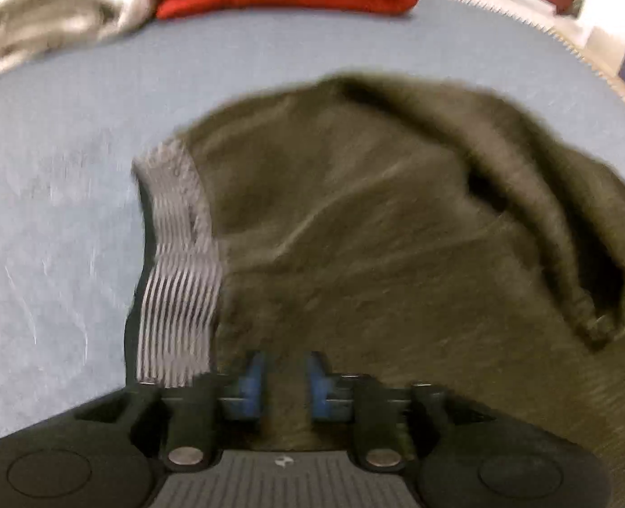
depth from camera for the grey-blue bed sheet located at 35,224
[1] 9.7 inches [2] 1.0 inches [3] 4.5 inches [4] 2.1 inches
1
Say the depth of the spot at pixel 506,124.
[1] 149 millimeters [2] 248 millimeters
2
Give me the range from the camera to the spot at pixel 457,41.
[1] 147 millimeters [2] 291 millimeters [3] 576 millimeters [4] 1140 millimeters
3
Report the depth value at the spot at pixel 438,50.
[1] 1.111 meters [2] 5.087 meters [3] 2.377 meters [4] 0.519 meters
4
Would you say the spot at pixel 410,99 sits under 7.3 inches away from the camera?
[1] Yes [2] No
2
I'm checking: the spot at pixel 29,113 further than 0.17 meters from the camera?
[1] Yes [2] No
1
